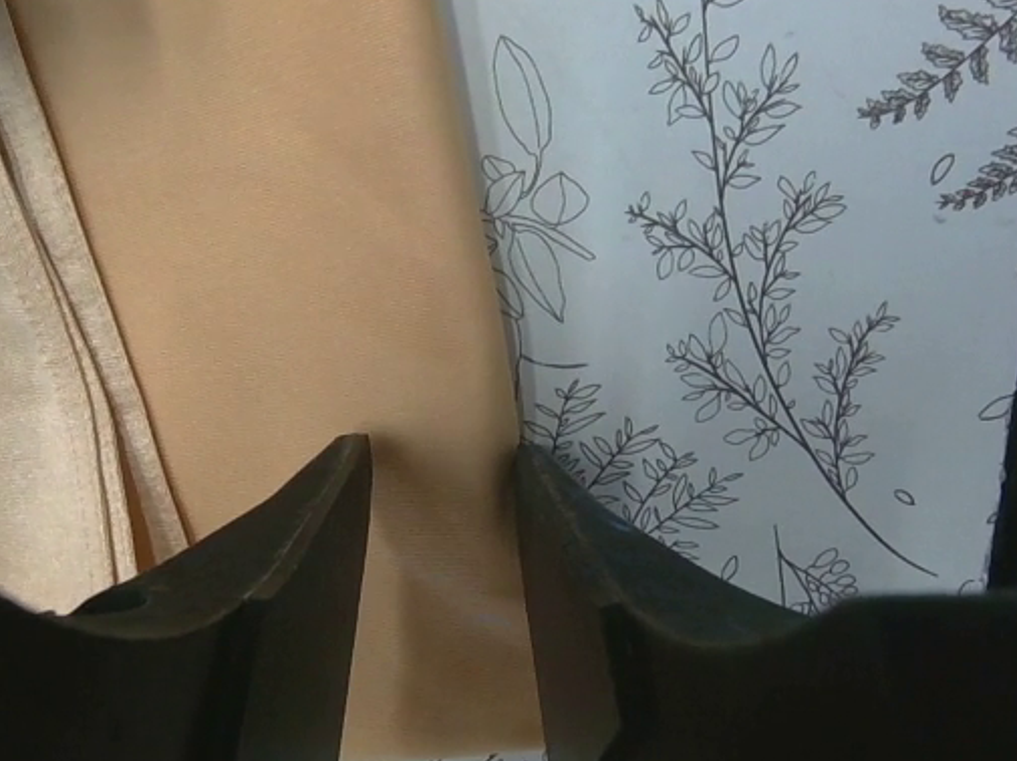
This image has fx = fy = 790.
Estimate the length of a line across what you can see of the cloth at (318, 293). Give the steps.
Real size ≈ 7.3 cm
Edges: (126, 339), (484, 254)
Size in the image = sqrt((484 - 126)^2 + (339 - 254)^2) = 368 px
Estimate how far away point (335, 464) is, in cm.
12.7
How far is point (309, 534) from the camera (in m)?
0.096
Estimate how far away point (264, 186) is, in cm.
14.4
